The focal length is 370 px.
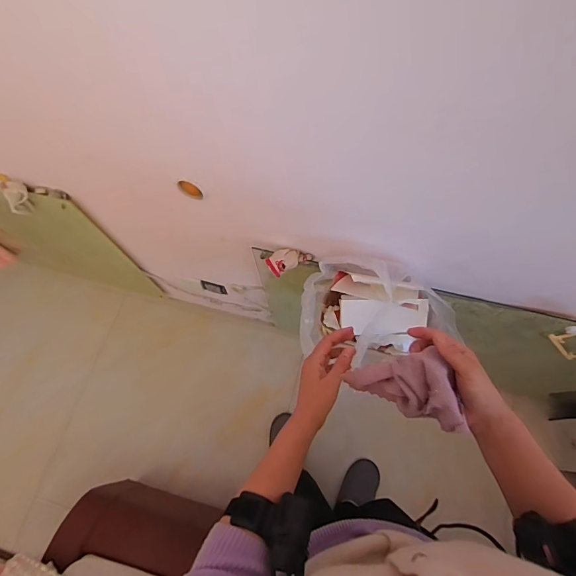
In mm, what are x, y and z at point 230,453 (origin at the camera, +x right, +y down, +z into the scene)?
(-256, 731, 1645)

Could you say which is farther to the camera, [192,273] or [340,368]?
[192,273]

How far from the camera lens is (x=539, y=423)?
4.384ft

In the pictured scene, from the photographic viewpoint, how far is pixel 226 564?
0.380 meters

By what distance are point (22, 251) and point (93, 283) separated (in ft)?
0.937

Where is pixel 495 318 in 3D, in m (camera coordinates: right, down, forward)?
(0.457, 0.068, 0.818)

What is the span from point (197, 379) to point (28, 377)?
666 millimetres

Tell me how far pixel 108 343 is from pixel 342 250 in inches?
48.17

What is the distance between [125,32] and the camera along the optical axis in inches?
31.84

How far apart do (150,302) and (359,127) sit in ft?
3.987

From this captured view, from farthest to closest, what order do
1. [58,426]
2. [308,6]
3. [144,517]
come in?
[58,426]
[144,517]
[308,6]

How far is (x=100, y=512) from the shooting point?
1.054m

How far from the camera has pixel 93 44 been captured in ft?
2.781

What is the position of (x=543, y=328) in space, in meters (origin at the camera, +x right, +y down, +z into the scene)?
(0.545, 0.085, 0.792)

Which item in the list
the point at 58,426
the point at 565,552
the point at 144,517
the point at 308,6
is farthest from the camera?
the point at 58,426

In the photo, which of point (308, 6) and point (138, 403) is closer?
point (308, 6)

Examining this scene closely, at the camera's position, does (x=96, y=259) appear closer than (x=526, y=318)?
No

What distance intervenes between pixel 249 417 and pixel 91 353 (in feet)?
2.439

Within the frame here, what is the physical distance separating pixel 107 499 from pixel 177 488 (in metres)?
0.556

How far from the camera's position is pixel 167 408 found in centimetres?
162.9

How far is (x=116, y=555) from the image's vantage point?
1.018 meters

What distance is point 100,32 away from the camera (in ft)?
2.732

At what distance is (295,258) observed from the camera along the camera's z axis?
0.782 metres
